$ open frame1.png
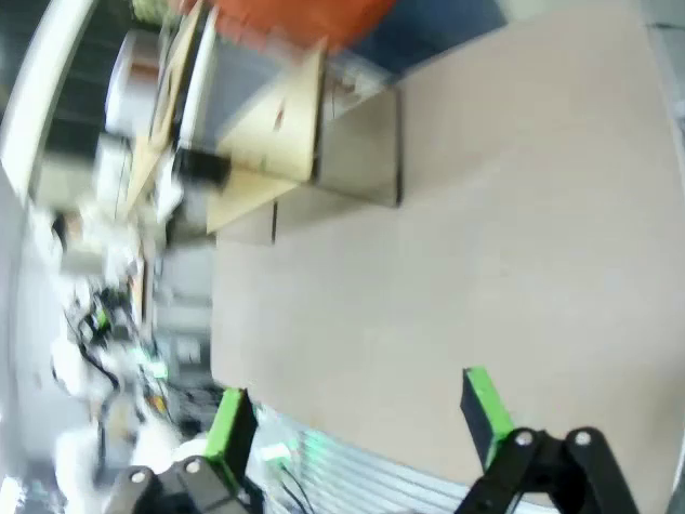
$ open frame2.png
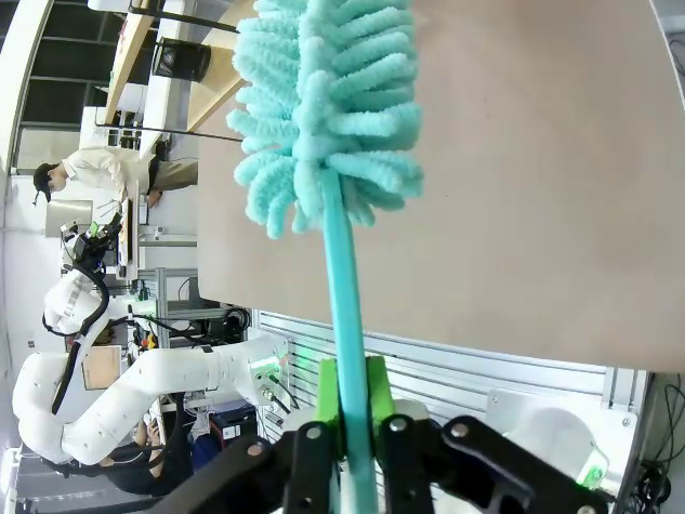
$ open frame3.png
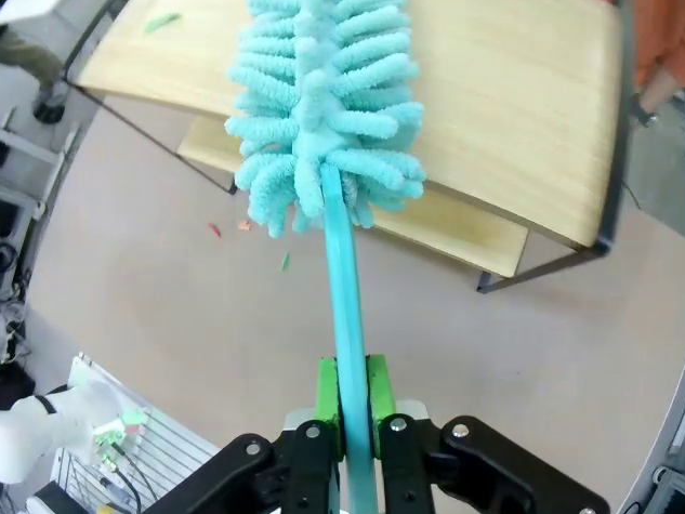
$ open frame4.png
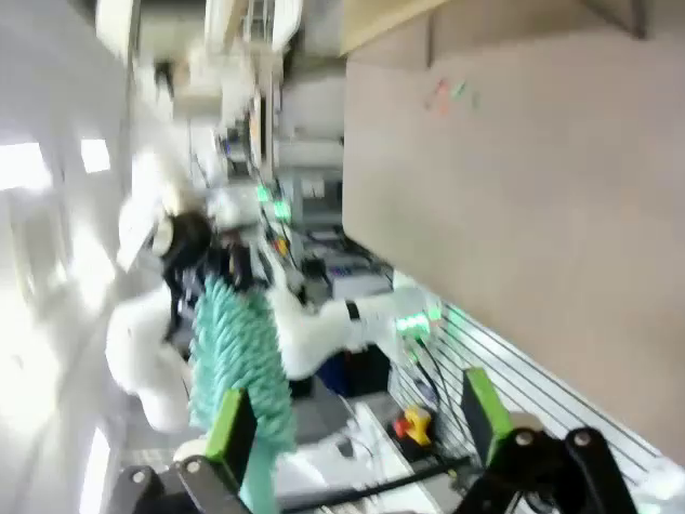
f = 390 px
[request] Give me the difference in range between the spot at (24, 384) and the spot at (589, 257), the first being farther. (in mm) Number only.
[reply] 1386
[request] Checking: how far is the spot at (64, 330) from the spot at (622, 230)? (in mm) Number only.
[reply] 3228
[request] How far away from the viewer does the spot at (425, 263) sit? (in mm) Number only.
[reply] 746
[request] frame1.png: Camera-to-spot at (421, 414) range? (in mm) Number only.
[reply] 519
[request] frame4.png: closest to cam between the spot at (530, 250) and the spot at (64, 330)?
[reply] spot at (530, 250)
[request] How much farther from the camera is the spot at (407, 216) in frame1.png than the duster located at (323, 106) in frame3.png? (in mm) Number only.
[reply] 484
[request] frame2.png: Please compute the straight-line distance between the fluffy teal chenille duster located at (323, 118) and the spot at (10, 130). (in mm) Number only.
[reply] 6036
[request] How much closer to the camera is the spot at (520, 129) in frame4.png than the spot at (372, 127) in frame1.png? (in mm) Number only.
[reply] 212
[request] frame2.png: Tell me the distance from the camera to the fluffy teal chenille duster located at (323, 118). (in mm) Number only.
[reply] 126
